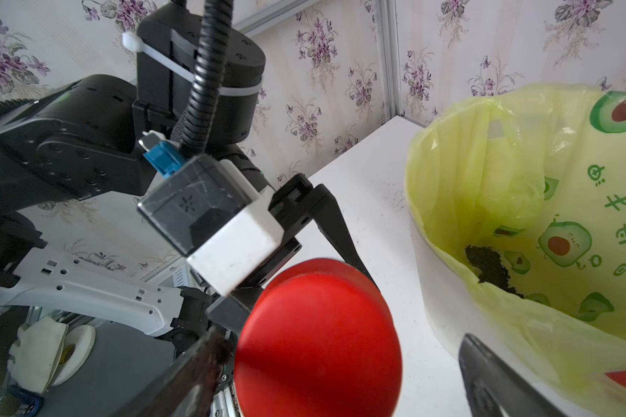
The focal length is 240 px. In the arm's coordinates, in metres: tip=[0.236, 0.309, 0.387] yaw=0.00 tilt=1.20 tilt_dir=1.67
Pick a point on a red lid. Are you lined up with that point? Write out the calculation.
Red lid: at (319, 352)
Spot straight below the gripper: (338, 347)
Gap right in the image ≈ -0.005 m
Gap up in the image ≈ -0.003 m
Image right, in the arm's axes = (cos(yaw), sin(yaw)) = (cos(0.00), sin(0.00)) = (1.000, 0.000)
Image up, in the arm's axes = (-sin(yaw), cos(yaw)) = (0.000, 1.000)
Move = gap right · image right + gap up · image up = -0.005 · (1.000, 0.000) + (-0.003) · (0.000, 1.000) = (-0.005, -0.003) m
New position = tip + move = (0.236, 0.309) + (-0.005, -0.003) = (0.231, 0.306) m
Length of the move = √((-0.005)² + (-0.003)²) = 0.006 m
Lined up (within 0.02 m)? 0.006 < 0.02, so yes
